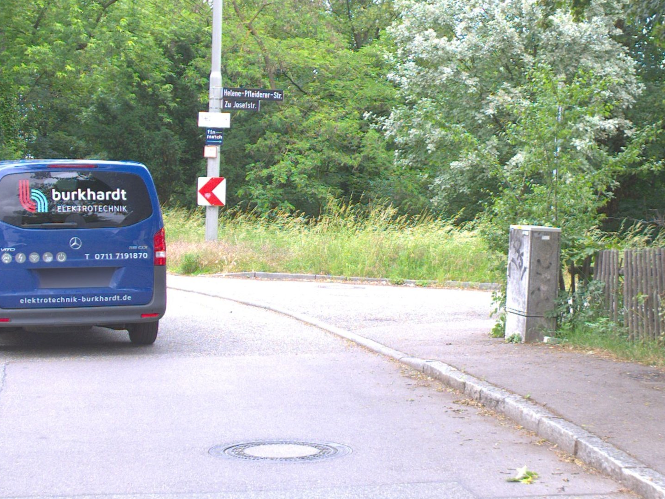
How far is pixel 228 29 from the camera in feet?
129

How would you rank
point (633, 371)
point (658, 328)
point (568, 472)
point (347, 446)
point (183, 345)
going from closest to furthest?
point (568, 472), point (347, 446), point (633, 371), point (658, 328), point (183, 345)

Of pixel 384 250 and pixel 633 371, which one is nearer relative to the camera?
pixel 633 371

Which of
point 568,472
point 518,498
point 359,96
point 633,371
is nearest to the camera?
point 518,498

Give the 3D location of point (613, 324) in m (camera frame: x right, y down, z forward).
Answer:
(2.56, 0.68, 14.35)

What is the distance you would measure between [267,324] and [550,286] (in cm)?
384

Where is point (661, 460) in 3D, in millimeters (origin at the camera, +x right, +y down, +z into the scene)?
(1728, 1099, 8284)

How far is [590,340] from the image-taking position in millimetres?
14169

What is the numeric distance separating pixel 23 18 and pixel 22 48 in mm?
1518

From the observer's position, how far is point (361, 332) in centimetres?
1654

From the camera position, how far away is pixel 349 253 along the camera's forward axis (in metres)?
26.6

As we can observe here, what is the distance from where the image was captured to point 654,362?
12.7m

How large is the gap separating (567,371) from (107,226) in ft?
15.2

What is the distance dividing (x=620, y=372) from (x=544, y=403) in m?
1.81

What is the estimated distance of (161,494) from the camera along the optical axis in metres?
8.09

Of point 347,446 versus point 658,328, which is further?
point 658,328

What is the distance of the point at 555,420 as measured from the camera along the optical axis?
9748mm

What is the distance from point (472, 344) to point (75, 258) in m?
3.78

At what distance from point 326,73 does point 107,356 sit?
3117 cm

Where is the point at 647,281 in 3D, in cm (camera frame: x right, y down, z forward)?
(284, 28, 1424)

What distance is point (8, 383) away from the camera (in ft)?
41.9

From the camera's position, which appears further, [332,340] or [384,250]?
[384,250]

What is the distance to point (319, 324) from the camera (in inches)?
703
